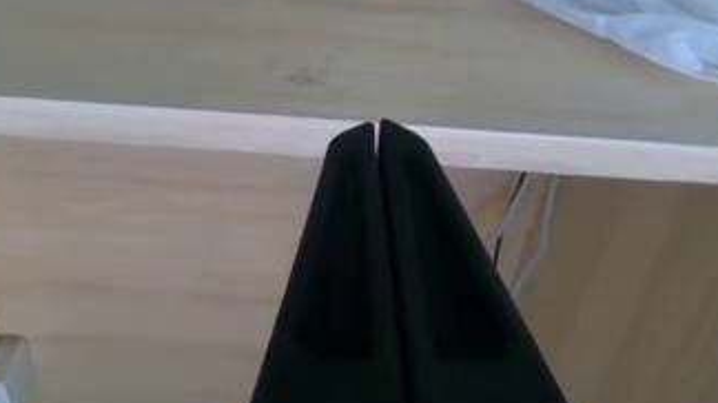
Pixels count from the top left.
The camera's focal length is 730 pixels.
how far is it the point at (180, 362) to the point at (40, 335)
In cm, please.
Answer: A string stretched from the point at (180, 362) to the point at (40, 335) would measure 21.3 centimeters.
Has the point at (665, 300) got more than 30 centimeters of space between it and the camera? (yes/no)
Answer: Yes
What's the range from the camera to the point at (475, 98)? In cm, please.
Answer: The point at (475, 98) lies at roughly 31.6 centimeters from the camera.
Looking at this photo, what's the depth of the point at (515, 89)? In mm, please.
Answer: The camera is separated from the point at (515, 89) by 324 millimeters.
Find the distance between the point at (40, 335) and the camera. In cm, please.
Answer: Seen from the camera, the point at (40, 335) lies at a depth of 107.2 centimeters.
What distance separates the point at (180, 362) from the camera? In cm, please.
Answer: Relative to the camera, the point at (180, 362) sits at a depth of 112.8 centimeters.
